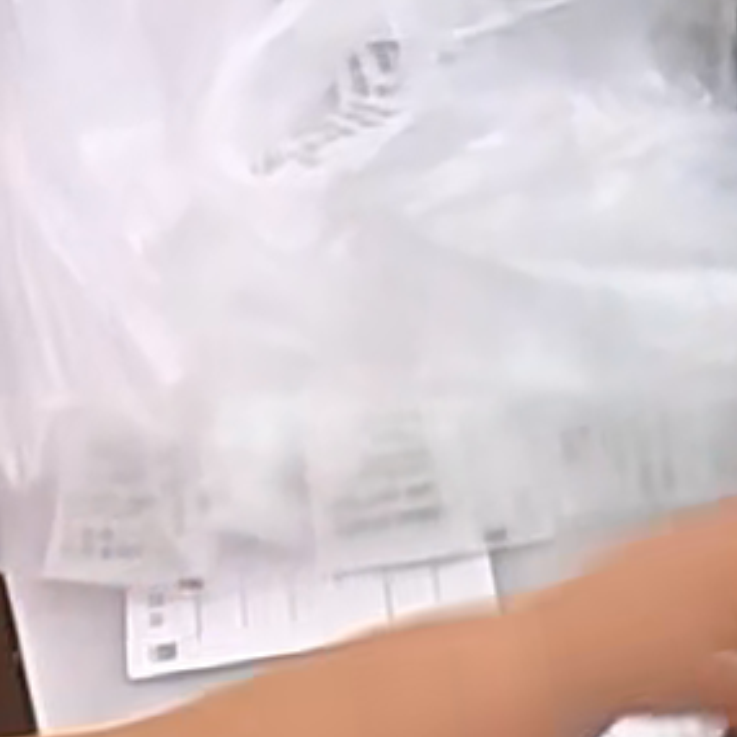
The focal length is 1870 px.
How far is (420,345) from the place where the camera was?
0.425 meters

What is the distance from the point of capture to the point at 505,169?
0.425 metres

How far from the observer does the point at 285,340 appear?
17.27 inches

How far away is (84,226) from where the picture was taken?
1.484ft

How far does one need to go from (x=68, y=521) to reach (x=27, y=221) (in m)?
0.073

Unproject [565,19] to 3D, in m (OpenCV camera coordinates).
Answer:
(0.052, -0.092, 0.485)

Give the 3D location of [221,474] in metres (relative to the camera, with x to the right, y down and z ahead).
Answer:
(-0.035, 0.025, 0.455)

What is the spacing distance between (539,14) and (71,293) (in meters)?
0.141

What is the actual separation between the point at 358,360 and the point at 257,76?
0.088 metres

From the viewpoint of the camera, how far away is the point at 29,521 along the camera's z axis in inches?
18.07

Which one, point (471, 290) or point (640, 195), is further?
point (640, 195)

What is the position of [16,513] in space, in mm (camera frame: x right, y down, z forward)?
(-84, 34, 458)

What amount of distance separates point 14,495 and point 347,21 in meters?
0.147

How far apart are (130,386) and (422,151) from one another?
9.3cm

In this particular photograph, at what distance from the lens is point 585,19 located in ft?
1.603

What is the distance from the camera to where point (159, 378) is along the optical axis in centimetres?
45.3

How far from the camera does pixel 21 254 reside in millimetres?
461

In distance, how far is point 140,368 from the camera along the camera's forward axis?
1.490 ft

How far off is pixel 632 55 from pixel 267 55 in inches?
3.90

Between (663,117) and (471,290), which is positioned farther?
(663,117)
